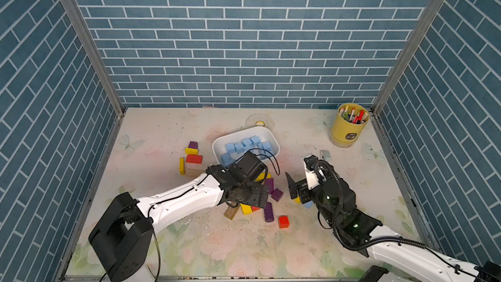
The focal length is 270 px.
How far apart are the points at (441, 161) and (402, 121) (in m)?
0.25
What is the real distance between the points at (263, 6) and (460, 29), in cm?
60.4
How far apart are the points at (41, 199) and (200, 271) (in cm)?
50.5
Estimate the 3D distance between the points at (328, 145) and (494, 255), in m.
0.58
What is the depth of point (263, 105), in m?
1.25
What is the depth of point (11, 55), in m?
0.67
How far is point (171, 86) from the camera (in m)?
1.18
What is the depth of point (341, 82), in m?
1.16
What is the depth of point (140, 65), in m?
1.09
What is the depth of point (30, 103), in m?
0.73
